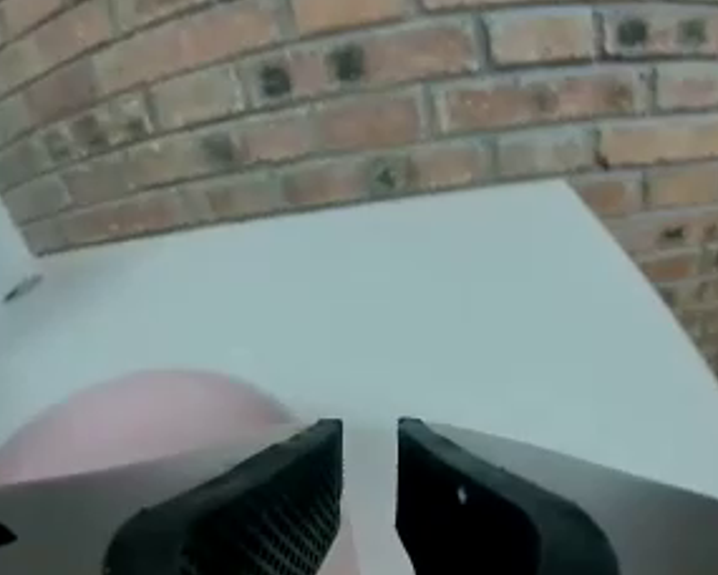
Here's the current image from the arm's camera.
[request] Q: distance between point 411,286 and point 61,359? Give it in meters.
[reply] 0.343 m.
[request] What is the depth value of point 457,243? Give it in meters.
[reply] 0.329 m.
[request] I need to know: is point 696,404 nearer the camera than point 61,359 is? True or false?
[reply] True.
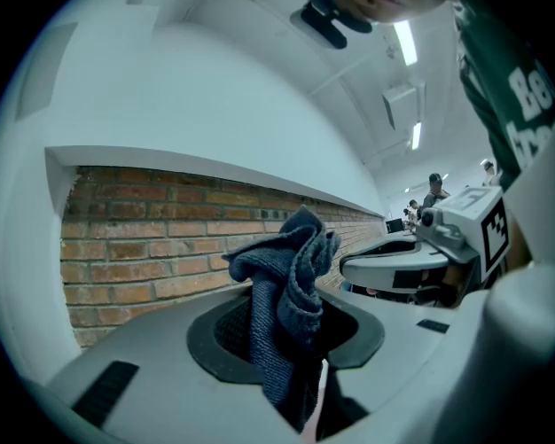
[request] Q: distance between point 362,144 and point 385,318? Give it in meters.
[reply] 3.212 m.
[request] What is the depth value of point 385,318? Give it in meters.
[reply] 0.047 m.
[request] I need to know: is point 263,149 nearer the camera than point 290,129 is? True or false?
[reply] True.
